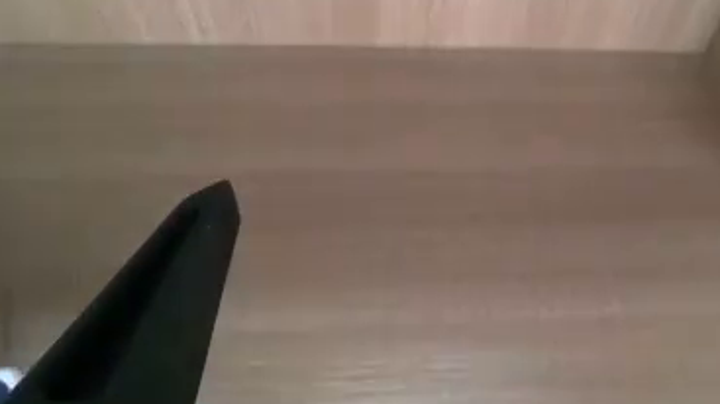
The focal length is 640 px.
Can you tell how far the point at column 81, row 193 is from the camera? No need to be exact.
Approximately 40 cm.
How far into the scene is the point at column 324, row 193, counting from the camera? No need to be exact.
Approximately 40 cm.
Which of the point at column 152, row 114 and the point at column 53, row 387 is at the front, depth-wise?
The point at column 53, row 387.
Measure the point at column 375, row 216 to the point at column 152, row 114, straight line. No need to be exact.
Approximately 16 cm.
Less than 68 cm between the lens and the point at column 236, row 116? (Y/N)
Y.
